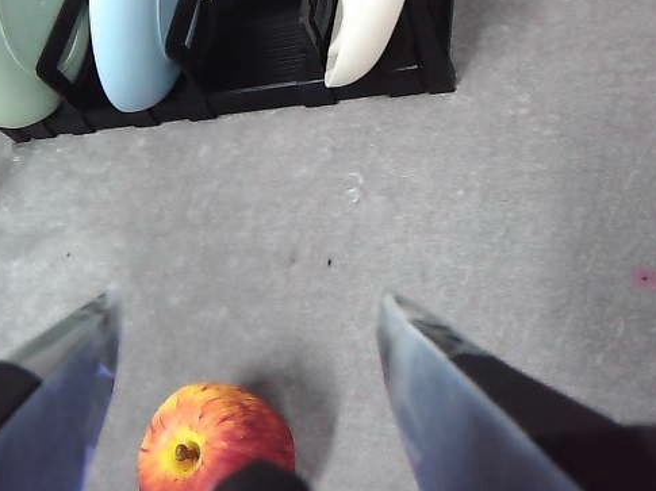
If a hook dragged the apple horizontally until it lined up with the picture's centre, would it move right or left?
Right.
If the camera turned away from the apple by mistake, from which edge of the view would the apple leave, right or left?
Left.
